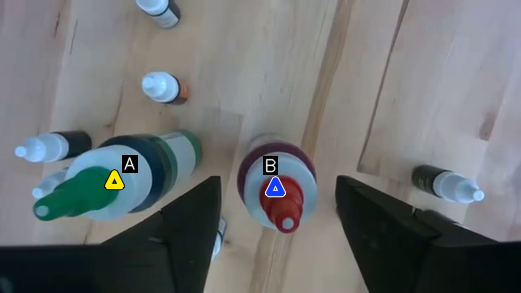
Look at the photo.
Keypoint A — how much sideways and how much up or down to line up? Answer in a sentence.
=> Move 2.4 inches to the left and 0.5 inches up to align with keypoint A.
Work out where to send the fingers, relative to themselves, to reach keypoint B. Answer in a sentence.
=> Move 0.2 inches to the left, 0.5 inches up and 0.7 inches back.
